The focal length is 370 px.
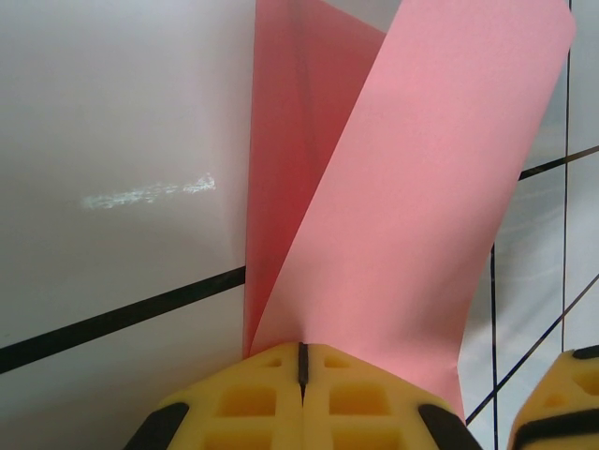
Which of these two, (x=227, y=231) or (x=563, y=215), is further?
(x=563, y=215)

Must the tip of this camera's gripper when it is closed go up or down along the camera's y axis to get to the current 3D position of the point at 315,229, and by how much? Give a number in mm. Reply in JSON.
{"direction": "up", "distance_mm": 34}

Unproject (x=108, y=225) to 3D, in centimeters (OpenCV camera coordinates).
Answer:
(-3.4, 0.0, 6.6)

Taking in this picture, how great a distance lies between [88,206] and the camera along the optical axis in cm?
6.4

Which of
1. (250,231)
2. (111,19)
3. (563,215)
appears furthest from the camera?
(563,215)

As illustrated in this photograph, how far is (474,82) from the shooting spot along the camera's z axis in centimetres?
14.4

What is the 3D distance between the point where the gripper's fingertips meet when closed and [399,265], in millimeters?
47

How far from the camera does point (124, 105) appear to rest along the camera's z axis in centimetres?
6.6

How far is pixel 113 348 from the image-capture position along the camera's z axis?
6.8 cm

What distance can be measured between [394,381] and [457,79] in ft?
0.369

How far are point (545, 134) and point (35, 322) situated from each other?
0.229m

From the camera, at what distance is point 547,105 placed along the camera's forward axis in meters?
0.191

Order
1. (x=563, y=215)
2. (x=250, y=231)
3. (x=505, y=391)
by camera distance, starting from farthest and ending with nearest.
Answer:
(x=563, y=215) > (x=505, y=391) > (x=250, y=231)

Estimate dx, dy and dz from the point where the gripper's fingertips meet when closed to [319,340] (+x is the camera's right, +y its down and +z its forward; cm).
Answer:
(0.5, -0.3, 0.8)

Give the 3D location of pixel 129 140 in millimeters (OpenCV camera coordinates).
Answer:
(-31, -16, 67)

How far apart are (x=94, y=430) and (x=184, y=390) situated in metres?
0.018

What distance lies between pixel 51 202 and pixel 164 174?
0.77 inches

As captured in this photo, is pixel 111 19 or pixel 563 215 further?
pixel 563 215

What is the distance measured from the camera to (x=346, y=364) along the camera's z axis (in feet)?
0.258

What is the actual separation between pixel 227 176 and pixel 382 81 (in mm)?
59

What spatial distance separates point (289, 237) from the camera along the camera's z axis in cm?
9.2

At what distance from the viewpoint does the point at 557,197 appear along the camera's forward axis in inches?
8.42

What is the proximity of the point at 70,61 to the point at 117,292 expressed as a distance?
0.040 metres

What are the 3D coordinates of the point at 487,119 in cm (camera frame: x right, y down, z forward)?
(7.9, -4.5, 15.3)

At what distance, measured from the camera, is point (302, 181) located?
9.4 centimetres

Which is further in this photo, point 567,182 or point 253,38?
point 567,182

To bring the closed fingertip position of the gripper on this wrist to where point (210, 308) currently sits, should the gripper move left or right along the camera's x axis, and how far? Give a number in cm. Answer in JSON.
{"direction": "left", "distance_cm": 2.0}
